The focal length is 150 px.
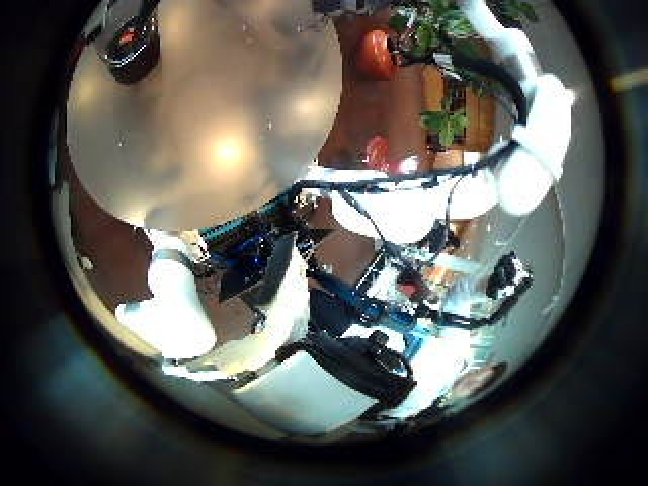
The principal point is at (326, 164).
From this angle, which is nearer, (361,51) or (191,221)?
(191,221)

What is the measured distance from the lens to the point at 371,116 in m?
2.203

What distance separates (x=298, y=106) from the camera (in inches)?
16.56

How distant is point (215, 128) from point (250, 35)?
254 mm

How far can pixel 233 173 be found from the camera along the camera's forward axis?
313mm

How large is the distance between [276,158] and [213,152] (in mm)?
155

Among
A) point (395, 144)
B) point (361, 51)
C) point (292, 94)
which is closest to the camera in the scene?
point (292, 94)

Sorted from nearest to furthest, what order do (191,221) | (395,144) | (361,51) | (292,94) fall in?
(191,221) < (292,94) < (361,51) < (395,144)

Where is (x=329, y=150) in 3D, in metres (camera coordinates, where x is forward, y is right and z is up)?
(1.640, 0.025, 0.145)

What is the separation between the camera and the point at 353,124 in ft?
6.211

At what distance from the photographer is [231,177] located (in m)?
0.311

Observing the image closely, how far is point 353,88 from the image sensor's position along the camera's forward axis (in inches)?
71.59

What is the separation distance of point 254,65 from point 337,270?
8.495ft

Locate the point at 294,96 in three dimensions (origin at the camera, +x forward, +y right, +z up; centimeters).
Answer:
(40.6, -9.0, 19.2)

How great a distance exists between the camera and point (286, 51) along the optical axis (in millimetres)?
365

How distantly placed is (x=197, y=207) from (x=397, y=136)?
133.47 inches

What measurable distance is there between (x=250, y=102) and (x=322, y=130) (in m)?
0.246

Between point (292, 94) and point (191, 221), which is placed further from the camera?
point (292, 94)

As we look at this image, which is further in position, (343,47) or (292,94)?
(343,47)

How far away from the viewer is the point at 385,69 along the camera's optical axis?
5.030 ft

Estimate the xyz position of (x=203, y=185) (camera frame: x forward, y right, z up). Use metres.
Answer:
(0.266, -0.260, -0.044)

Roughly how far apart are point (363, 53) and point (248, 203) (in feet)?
6.283

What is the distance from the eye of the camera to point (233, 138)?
30.6 centimetres
